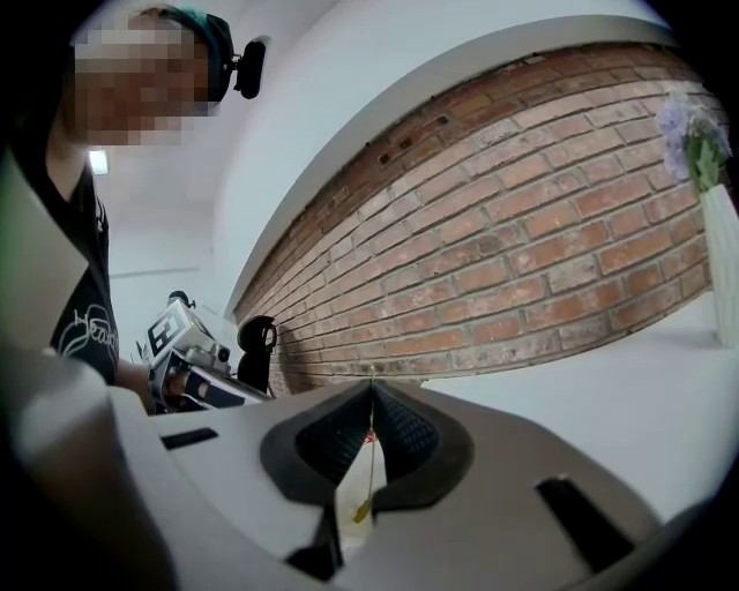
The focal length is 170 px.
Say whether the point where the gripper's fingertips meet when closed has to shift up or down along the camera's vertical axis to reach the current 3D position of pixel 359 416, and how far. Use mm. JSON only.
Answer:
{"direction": "down", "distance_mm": 19}

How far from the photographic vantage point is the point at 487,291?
0.331 meters

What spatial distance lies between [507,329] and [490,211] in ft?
0.828

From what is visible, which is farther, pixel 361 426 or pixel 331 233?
pixel 331 233

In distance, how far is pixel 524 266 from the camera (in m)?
0.281

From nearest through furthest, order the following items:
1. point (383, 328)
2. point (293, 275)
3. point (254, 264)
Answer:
1. point (383, 328)
2. point (293, 275)
3. point (254, 264)

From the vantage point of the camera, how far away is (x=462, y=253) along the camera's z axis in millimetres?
356

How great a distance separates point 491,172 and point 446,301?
12.35 inches

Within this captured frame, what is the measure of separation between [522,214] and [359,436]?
43.9cm

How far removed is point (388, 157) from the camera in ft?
1.422

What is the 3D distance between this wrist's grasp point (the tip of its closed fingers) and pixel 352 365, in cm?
54.6

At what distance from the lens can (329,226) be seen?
24.04 inches

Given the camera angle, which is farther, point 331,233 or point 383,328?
point 331,233

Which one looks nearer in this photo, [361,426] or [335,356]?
[361,426]

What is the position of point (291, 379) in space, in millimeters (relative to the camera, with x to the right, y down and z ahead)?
(-500, 534, 975)

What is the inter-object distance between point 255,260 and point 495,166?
1.114 m

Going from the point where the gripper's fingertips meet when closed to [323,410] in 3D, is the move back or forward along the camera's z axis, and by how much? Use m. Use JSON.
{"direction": "back", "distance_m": 0.038}

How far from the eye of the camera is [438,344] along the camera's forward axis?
16.08 inches

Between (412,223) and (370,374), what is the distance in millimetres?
485

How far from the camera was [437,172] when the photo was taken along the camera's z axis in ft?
1.191

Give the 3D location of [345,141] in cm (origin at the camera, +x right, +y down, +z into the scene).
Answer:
(-7.1, -42.8, 39.4)

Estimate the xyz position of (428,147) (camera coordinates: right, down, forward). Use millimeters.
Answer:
(149, -382, 361)

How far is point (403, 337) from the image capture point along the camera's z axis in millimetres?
468

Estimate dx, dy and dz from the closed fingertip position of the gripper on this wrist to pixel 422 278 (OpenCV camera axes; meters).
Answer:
(0.132, -0.091, 0.312)

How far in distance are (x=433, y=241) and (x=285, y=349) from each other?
979 mm

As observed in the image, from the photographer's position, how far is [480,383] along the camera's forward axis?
31.5 centimetres

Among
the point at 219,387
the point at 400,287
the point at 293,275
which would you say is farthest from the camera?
the point at 293,275
